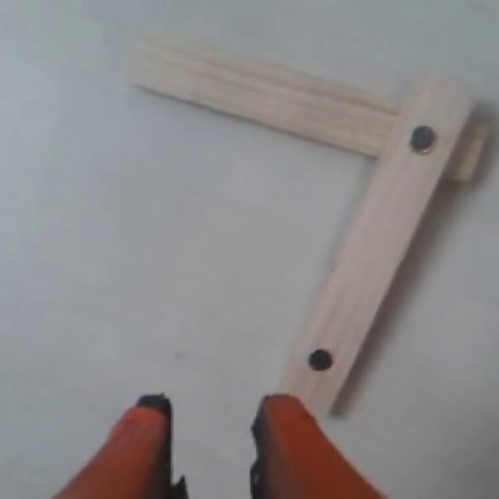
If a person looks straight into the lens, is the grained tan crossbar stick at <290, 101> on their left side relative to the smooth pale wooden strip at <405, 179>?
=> no
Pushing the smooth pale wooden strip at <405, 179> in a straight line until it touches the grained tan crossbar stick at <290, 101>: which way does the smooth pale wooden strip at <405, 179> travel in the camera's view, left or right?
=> left
